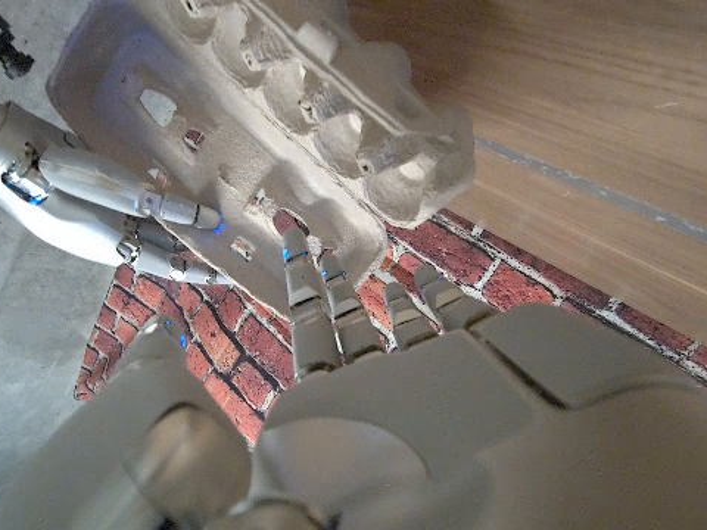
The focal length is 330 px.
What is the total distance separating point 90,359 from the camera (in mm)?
910

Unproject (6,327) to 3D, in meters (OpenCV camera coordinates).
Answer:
(-0.904, 0.150, 0.771)

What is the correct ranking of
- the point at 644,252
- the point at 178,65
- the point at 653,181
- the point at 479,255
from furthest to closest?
the point at 479,255 → the point at 644,252 → the point at 178,65 → the point at 653,181

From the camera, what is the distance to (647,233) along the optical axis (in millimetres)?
288

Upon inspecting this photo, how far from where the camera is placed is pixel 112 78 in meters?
0.25

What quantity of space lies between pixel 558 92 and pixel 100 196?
29.9 centimetres

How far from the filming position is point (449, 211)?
1.892ft

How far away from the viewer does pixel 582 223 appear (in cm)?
33.7

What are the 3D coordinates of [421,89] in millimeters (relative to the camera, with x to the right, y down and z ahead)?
(56, -136, 285)

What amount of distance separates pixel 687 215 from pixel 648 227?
0.04 meters

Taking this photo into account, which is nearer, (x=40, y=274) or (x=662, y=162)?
(x=662, y=162)

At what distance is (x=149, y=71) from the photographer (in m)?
0.25

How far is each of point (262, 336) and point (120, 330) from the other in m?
0.53

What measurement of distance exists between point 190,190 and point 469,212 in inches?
15.68

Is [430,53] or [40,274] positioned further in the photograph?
[40,274]

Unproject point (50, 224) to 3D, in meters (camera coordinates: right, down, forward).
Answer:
(-0.221, -0.027, 0.221)

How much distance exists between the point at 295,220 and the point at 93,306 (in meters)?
0.98

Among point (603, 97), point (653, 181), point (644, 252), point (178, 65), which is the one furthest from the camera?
point (644, 252)

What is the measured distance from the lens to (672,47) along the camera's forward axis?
0.489 feet

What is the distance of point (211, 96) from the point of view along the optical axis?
0.858 ft

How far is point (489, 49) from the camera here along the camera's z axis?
20.4 centimetres

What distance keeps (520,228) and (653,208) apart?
20.0 cm

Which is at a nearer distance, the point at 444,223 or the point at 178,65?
the point at 178,65
